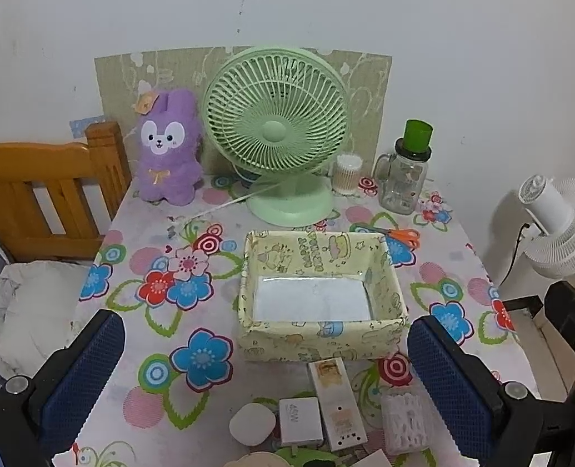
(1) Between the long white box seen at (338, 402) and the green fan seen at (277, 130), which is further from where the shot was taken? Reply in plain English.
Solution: Of the green fan seen at (277, 130) and the long white box seen at (338, 402), the one farther from the camera is the green fan.
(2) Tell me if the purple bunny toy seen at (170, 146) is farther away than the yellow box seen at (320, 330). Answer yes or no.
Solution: Yes.
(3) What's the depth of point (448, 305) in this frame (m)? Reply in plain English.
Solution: In camera coordinates, point (448, 305) has a depth of 0.506m.
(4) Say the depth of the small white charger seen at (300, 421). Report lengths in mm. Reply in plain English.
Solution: The distance from the camera to the small white charger seen at (300, 421) is 347mm.
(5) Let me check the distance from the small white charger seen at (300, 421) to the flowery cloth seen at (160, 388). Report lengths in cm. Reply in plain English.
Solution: Going straight from the small white charger seen at (300, 421) to the flowery cloth seen at (160, 388) covers 18.1cm.
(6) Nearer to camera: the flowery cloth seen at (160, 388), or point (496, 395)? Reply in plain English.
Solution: Of the two, the flowery cloth seen at (160, 388) and point (496, 395), the one nearest the camera is point (496, 395).
